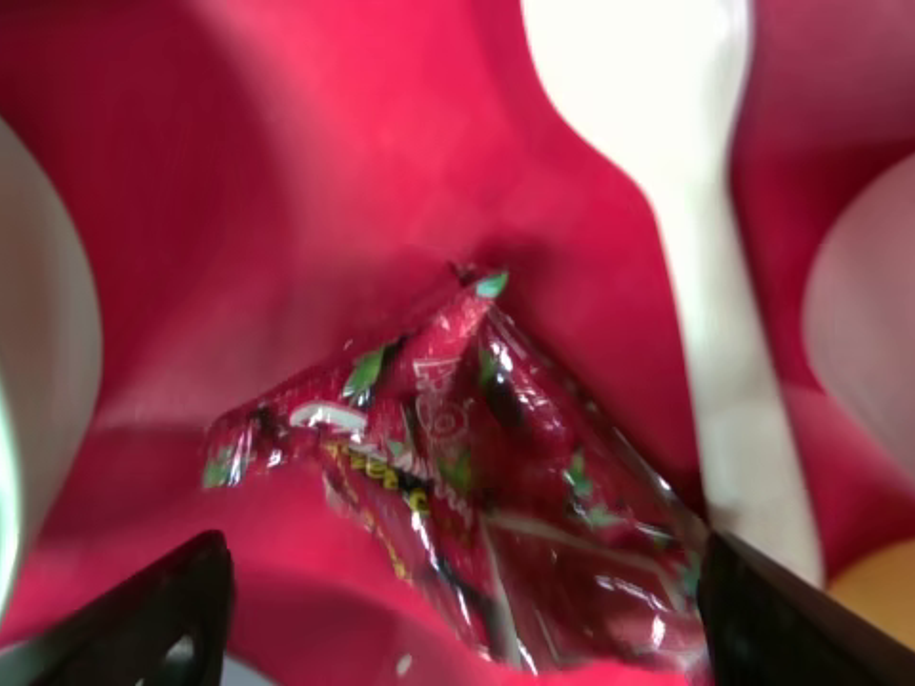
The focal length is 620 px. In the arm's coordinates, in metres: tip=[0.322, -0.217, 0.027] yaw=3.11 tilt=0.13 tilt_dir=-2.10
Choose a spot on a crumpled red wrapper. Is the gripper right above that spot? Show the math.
Crumpled red wrapper: pixel (471, 475)
Going straight down, the gripper lands at: (461, 507)
Offset right in the picture ≈ 0.002 m
Offset up in the picture ≈ 0.005 m
Picture right, in the arm's axes = (cos(yaw), sin(yaw)) = (cos(3.11), sin(3.11)) = (-1.000, 0.032)
Picture up, in the arm's axes = (-sin(yaw), cos(yaw)) = (-0.032, -1.000)
Move = offset right × picture right + offset up × picture up = 0.002 × (-1.000, 0.032) + 0.005 × (-0.032, -1.000) = (-0.002, -0.005) m
Target = tip + move = (0.322, -0.217) + (-0.002, -0.005) = (0.320, -0.222) m
Distance to move = √((-0.002)² + (-0.005)²) = 0.005 m
Lined up (within 0.02 m)? 0.005 < 0.02, so yes
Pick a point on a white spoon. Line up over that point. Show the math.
White spoon: pixel (681, 191)
Going straight down, the gripper lands at: (461, 507)
Offset right in the picture ≈ 0.038 m
Offset up in the picture ≈ 0.053 m
Picture right, in the arm's axes = (cos(yaw), sin(yaw)) = (cos(3.11), sin(3.11)) = (-1.000, 0.032)
Picture up, in the arm's axes = (-sin(yaw), cos(yaw)) = (-0.032, -1.000)
Move = offset right × picture right + offset up × picture up = 0.038 × (-1.000, 0.032) + 0.053 × (-0.032, -1.000) = (-0.040, -0.052) m
Target = tip + move = (0.322, -0.217) + (-0.040, -0.052) = (0.282, -0.269) m
Distance to move = √((-0.040)² + (-0.052)²) = 0.066 m
Lined up before the move (within 0.02 m)? 0.066 ≥ 0.02, so no
